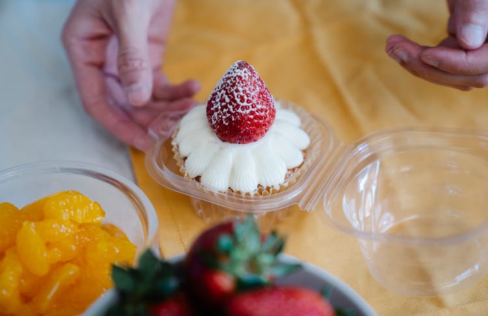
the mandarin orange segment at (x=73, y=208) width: 0.5 in
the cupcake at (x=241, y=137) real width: 2.8 in
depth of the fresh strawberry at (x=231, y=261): 10.6 in
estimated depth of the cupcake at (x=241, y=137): 15.8 in
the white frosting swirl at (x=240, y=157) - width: 2.7 in
